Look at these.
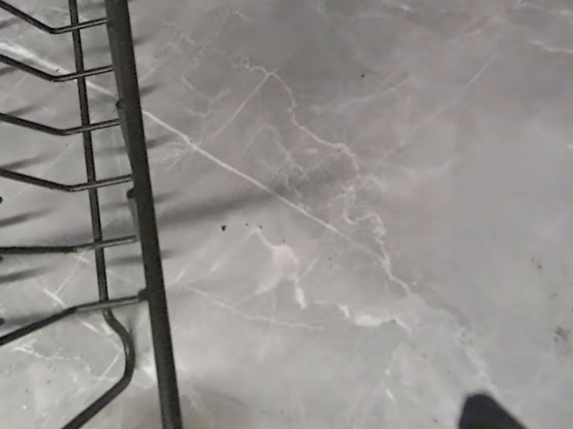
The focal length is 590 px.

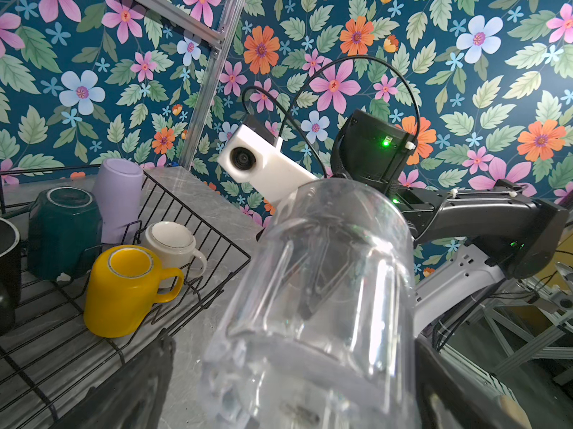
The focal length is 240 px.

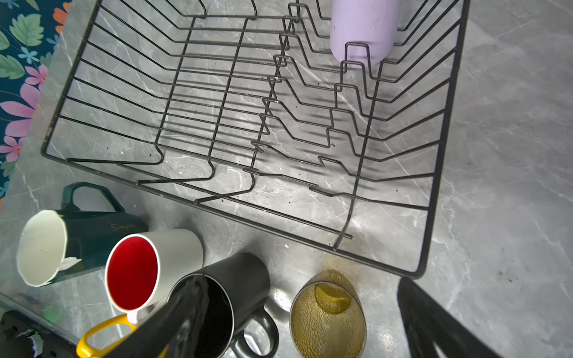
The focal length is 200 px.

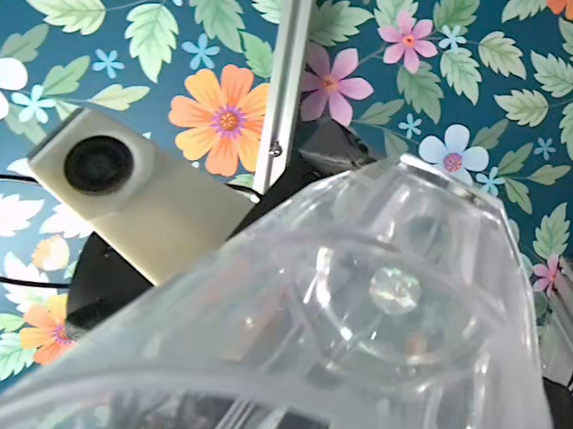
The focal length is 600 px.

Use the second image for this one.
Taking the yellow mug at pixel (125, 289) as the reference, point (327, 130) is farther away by 428 millimeters.
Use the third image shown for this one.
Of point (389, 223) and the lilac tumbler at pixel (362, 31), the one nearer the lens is the lilac tumbler at pixel (362, 31).
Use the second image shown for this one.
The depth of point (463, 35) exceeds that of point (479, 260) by 183 millimeters.
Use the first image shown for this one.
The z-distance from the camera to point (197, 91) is 281 millimeters.
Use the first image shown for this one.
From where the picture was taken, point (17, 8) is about 288 millimeters away.
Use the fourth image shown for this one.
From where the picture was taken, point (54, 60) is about 779 millimeters away.
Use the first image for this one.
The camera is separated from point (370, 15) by 274 millimeters.
